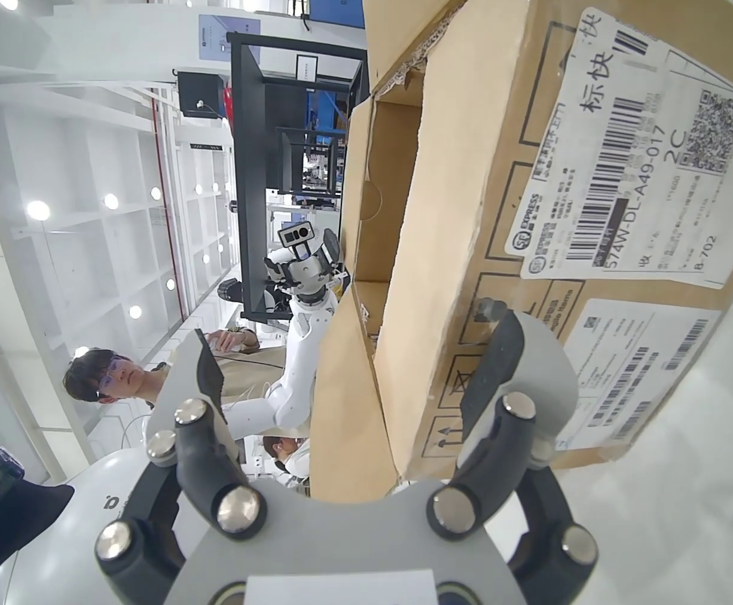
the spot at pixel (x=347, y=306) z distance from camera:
37.8 centimetres.
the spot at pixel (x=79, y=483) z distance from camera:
40.9 centimetres.
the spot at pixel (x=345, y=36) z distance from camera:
297.2 centimetres.
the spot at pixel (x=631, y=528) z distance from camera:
18.1 centimetres.
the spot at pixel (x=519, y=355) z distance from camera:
8.2 centimetres.
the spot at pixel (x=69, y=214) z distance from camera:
338.3 centimetres.
